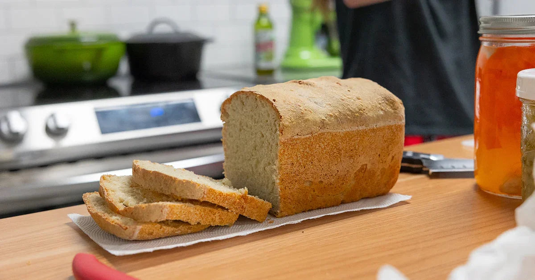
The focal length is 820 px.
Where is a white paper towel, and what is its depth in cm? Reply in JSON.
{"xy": [221, 231], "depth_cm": 75.7}
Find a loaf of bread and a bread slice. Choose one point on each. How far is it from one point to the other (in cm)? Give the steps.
Loaf of bread: at (312, 142), depth: about 79.8 cm
Bread slice: at (197, 189), depth: about 73.8 cm
Difference in the image plane: about 11.5 cm
Depth difference = 79.8 - 73.8 = 6.0 cm
Distance = sqrt(difference in the image plane^2 + depth difference^2) = sqrt(11.5^2 + 6.0^2) = 13.0 cm
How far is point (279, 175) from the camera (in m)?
0.787
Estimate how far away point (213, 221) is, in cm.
75.3
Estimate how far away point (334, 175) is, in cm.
82.0
